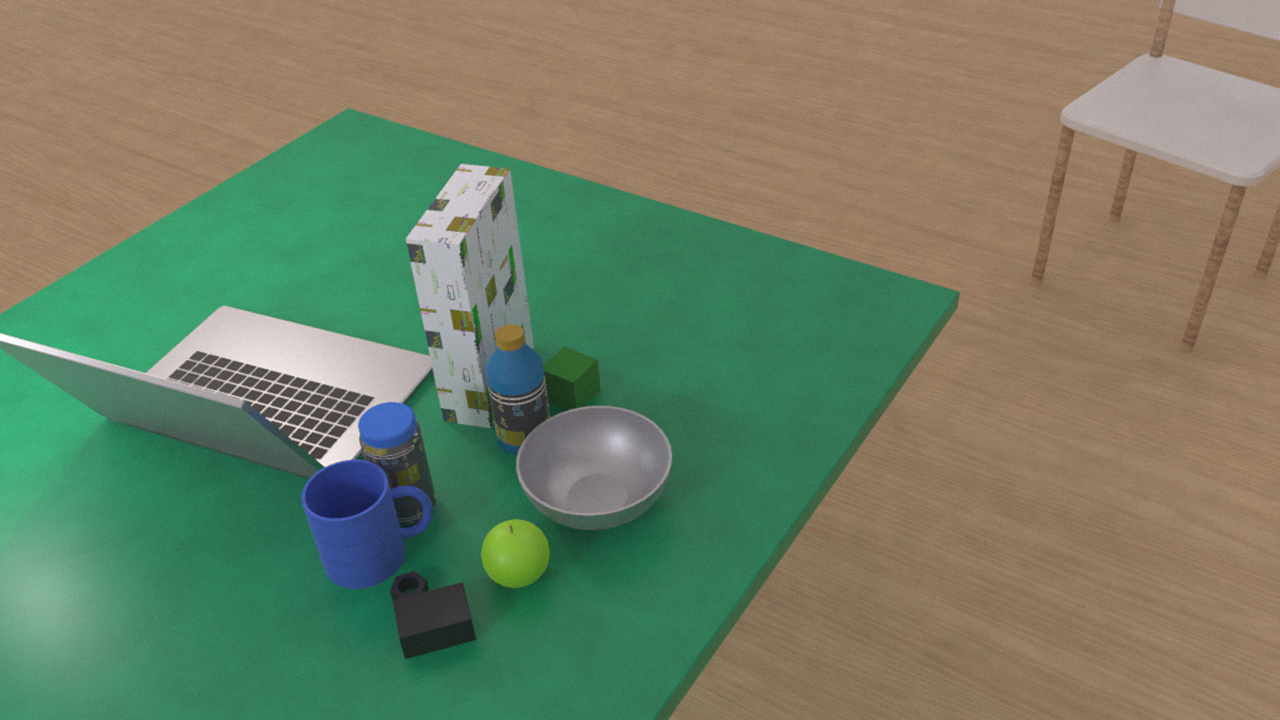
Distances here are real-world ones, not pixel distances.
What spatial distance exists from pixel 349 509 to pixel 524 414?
0.21m

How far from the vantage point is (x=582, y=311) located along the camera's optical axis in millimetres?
1506

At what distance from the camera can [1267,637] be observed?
6.609ft

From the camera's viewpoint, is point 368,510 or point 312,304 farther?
point 312,304

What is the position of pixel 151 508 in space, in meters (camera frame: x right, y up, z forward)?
(-0.534, -0.162, 1.265)

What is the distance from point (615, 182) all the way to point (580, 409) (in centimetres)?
210.6

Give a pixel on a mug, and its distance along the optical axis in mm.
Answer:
(366,534), 1123 mm

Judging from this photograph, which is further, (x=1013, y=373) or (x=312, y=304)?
(x=1013, y=373)

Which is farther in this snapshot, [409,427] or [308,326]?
[308,326]

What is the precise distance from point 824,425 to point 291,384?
63.7cm

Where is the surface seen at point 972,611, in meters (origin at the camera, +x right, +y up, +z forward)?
(0.599, -0.453, 2.086)

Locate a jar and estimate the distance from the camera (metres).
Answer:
[397,454], 1.158 metres

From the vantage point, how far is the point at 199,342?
4.830 ft

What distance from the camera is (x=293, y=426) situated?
1.34 metres

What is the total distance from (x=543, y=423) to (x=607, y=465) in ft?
0.28

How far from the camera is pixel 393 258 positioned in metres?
1.62

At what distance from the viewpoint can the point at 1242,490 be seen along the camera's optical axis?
2281 millimetres

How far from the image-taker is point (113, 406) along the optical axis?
1.30 meters

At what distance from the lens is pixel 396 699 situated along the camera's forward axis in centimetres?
106.2
